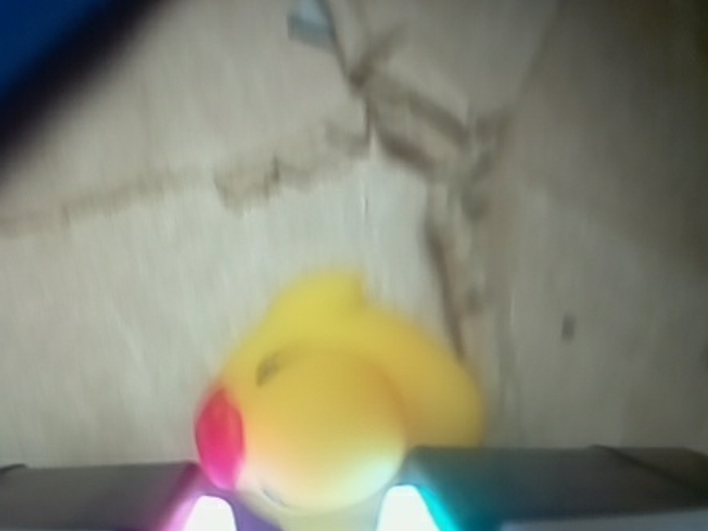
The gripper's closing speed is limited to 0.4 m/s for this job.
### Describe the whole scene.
A yellow toy duck with a reddish beak sits near the gripper's two dark jaws, which have glowing pink and teal light near their tips. Behind it is a pale, worn surface with brownish cracks or seams, and a dark blue shape fills the upper left corner. The image is somewhat blurry.

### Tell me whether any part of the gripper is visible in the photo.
Yes, at the bottom edge.

### Estimate the camera's range to the duck @ (333, 417). Tell me briefly.
0.072 m or so.

### I'd like to know the distance between the spot at pixel (428, 294) and the spot at pixel (32, 86). Tell me briefly.
Around 0.073 m.

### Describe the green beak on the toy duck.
The toy duck's beak is not green; it is a pinkish red.

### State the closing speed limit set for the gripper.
0.4 m/s

### Any idea how far the duck @ (333, 417) is from the spot at pixel (285, 326)? Answer in a sentence.
My estimate is 0.015 m.

